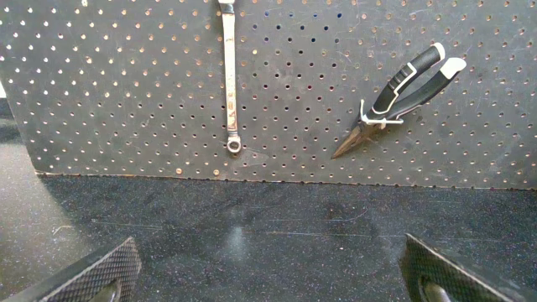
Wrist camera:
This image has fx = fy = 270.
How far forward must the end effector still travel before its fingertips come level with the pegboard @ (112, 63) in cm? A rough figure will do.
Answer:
25 centimeters more.
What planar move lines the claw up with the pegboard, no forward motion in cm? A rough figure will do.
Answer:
19 centimeters to the left and 2 centimeters up should do it.
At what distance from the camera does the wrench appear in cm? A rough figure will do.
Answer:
It's 34 centimeters away.
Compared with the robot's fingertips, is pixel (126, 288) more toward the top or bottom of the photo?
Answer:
Pixel (126, 288) is closer to the bottom edge than the robot's fingertips.
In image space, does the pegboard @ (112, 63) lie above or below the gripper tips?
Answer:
In the camera image, the pegboard @ (112, 63) is above the gripper tips.
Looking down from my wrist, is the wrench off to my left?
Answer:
yes
